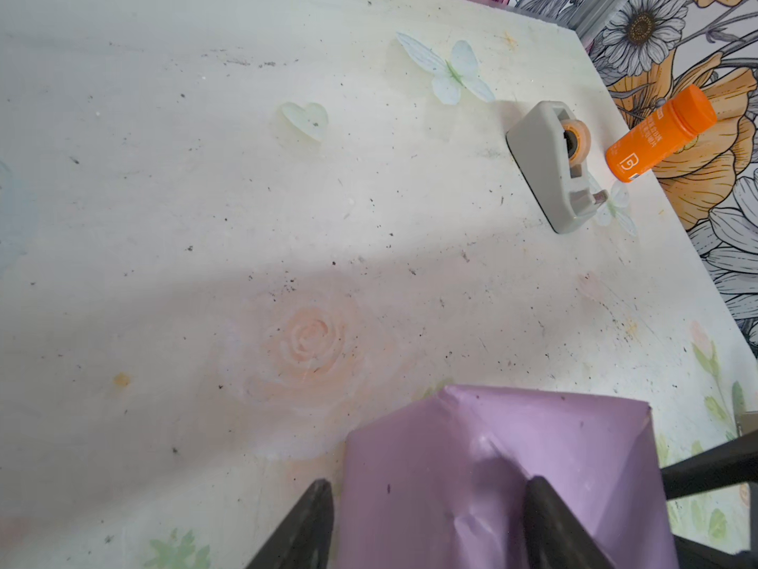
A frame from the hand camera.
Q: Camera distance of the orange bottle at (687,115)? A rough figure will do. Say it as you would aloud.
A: four hundred millimetres
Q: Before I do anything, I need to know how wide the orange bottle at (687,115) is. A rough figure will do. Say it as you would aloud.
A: fifty millimetres
